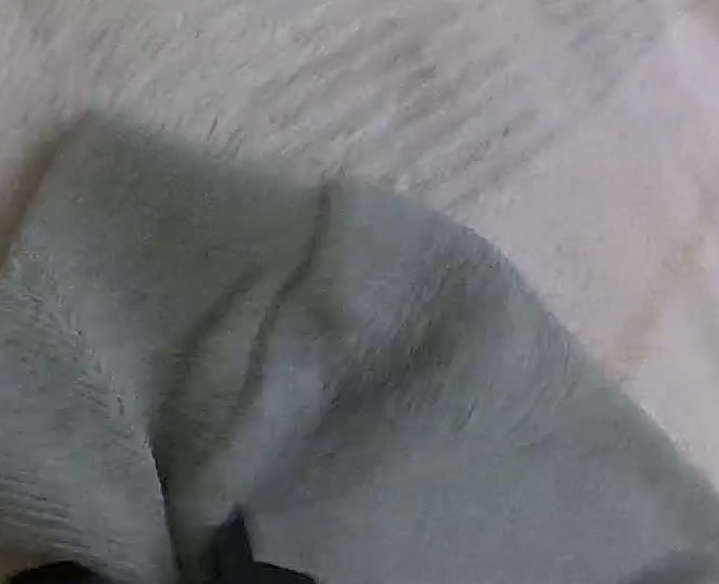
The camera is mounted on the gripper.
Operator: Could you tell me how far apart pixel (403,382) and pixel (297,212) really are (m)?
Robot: 0.05 meters
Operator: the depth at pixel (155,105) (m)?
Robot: 0.14 meters
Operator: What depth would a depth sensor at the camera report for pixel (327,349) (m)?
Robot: 0.14 meters
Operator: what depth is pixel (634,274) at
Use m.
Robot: 0.23 meters
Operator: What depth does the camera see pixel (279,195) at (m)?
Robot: 0.15 meters
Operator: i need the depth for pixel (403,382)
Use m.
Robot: 0.15 meters
